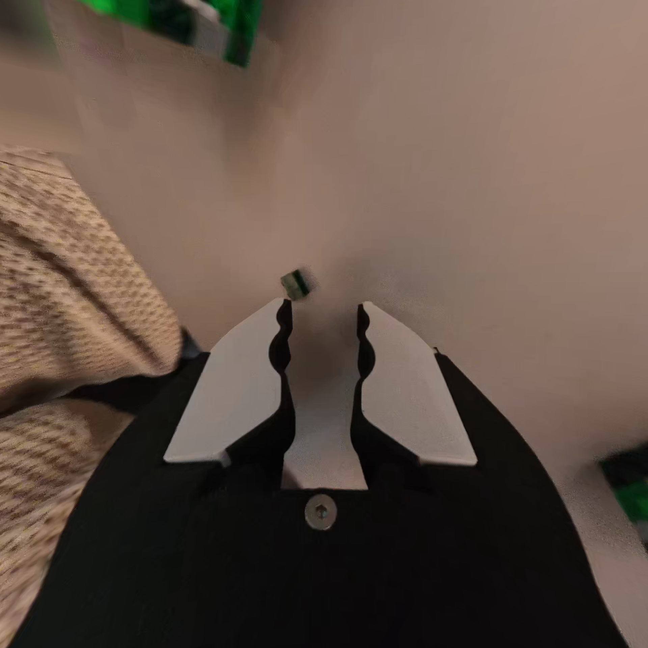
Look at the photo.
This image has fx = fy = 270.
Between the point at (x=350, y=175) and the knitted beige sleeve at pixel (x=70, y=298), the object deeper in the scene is the knitted beige sleeve at pixel (x=70, y=298).
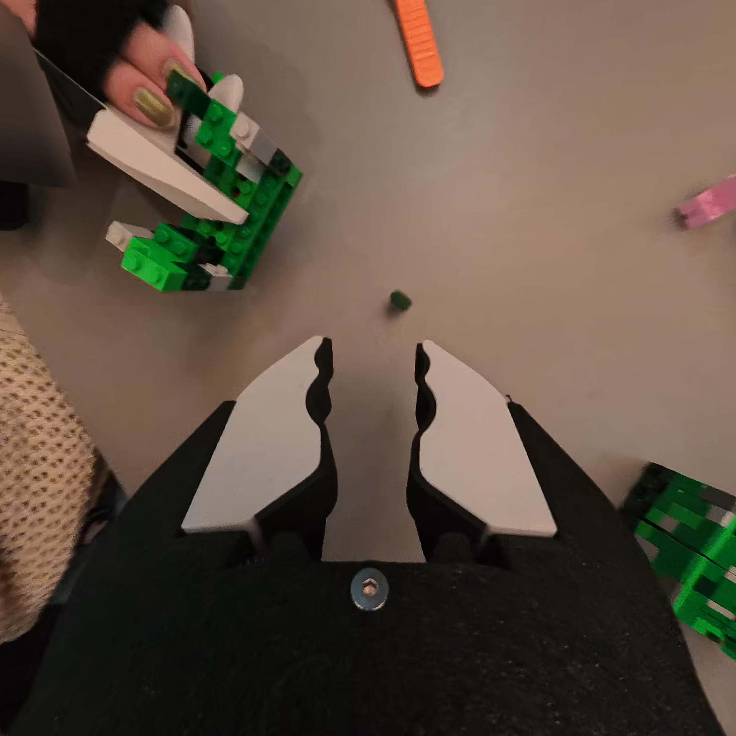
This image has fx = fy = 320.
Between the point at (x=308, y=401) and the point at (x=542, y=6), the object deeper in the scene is the point at (x=542, y=6).
